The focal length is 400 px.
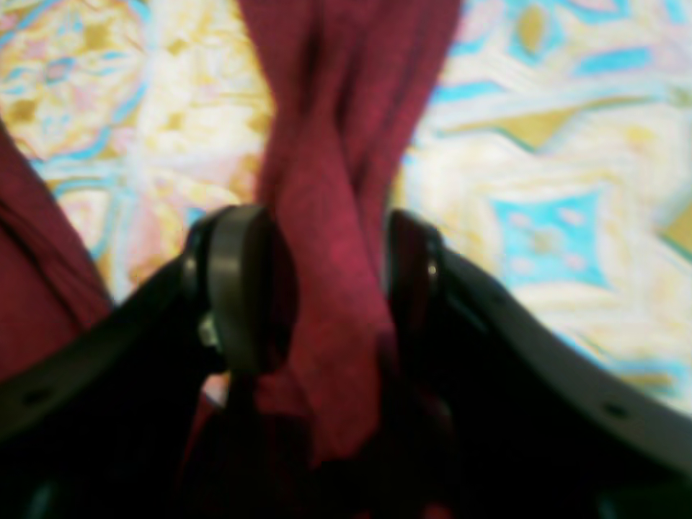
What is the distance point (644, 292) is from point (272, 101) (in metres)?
0.12

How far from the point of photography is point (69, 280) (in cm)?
12.9

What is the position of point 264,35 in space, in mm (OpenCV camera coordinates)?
(-30, -81, 142)

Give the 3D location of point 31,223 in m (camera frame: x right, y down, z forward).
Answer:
(-0.111, -0.013, 0.132)

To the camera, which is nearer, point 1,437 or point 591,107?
point 1,437

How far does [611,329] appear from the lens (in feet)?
0.35

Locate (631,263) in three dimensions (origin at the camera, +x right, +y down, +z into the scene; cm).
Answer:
(7.6, 0.1, 11.0)

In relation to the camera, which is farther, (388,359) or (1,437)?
(388,359)

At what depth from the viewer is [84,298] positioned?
0.419 feet

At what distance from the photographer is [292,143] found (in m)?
0.12

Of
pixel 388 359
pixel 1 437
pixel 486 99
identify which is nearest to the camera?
pixel 1 437

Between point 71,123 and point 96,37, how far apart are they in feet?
0.13

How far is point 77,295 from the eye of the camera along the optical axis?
0.13m

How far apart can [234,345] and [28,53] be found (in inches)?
6.88

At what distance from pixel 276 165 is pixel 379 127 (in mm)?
34

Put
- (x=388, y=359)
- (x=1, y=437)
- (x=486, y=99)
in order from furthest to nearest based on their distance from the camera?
(x=486, y=99), (x=388, y=359), (x=1, y=437)

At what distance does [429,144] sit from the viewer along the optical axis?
0.407 feet

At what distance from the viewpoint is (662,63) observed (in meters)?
0.12

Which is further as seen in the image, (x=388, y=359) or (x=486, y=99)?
(x=486, y=99)

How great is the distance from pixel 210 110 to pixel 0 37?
12.0cm

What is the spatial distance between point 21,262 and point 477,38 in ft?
0.56

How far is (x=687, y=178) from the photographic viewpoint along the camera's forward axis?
0.11m

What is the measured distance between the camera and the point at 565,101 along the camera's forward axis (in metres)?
0.12
